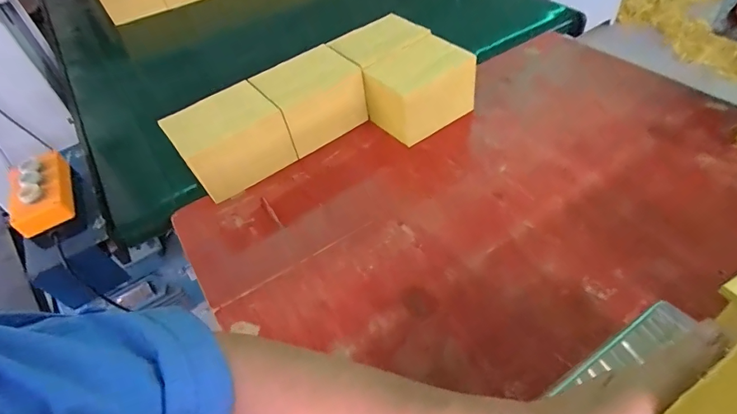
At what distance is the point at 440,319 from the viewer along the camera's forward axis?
52.1 cm

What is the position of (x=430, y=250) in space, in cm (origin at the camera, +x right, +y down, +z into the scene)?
(8.7, 6.1, 59.2)

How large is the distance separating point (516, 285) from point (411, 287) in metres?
0.135

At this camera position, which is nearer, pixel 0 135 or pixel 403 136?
pixel 403 136

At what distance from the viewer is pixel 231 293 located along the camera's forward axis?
0.574 meters

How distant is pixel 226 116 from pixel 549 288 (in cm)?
52.5

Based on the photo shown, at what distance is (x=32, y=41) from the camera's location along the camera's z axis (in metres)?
0.951

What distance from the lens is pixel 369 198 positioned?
679 millimetres

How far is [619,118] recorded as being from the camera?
75.2 centimetres

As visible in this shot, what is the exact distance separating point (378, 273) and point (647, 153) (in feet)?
1.599

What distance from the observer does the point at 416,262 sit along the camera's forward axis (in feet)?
1.907

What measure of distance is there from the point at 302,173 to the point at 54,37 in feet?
3.376

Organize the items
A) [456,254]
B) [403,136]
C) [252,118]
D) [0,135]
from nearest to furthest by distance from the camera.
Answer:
[456,254] → [252,118] → [403,136] → [0,135]

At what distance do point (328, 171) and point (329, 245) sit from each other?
16.1cm

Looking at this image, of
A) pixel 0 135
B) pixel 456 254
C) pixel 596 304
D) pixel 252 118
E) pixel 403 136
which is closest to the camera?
pixel 596 304

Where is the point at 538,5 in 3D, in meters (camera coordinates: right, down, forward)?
(0.681, -0.811, 1.697)

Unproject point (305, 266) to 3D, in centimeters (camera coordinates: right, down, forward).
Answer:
(-8.8, 8.3, 58.8)

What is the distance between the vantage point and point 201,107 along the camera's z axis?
672mm

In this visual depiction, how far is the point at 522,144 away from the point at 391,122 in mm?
226

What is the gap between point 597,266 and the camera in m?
0.555

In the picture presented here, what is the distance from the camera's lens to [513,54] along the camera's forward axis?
92.9 centimetres

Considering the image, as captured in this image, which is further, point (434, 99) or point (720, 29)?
point (720, 29)

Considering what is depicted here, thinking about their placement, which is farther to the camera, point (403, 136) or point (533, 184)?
point (403, 136)
